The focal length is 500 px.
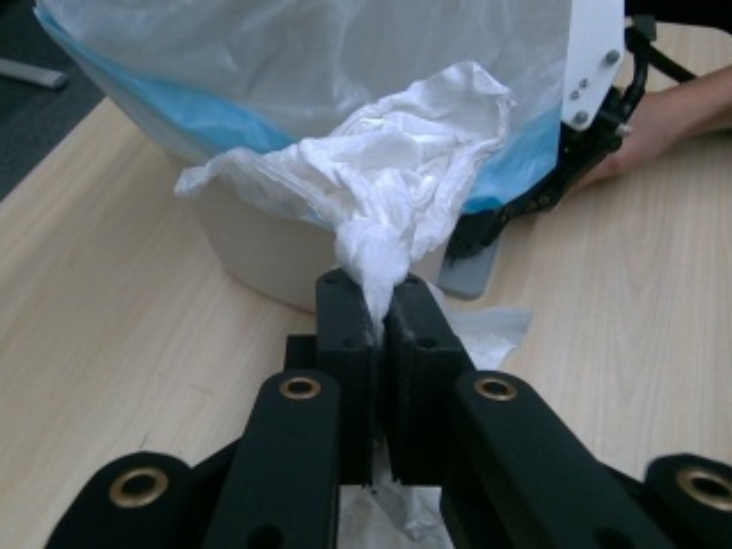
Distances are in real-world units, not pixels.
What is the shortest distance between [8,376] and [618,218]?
1.549 ft

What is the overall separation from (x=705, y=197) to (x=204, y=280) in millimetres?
397

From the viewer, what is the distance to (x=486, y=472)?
0.205 feet

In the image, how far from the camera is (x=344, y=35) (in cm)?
15.8

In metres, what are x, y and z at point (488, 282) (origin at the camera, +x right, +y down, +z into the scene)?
(0.088, 0.006, 0.372)

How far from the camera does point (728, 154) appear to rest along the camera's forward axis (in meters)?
0.43

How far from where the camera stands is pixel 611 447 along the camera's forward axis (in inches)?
12.06

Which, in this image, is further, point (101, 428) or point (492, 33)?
point (101, 428)

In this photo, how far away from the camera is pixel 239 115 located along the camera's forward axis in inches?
7.31

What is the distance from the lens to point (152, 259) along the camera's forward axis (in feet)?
1.28

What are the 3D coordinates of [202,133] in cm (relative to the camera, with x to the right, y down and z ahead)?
(-6.4, -5.5, 18.9)

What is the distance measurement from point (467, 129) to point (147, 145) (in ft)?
1.35

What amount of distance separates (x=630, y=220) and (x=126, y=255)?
40.1cm

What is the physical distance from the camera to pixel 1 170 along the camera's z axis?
1418 mm

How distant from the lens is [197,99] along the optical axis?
0.614 ft

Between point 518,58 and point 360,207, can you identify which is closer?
point 360,207

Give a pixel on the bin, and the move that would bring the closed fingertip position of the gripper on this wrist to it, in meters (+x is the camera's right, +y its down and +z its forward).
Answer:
(296, 69), offset (-0.023, -0.077, 0.054)

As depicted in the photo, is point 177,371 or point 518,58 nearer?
point 518,58
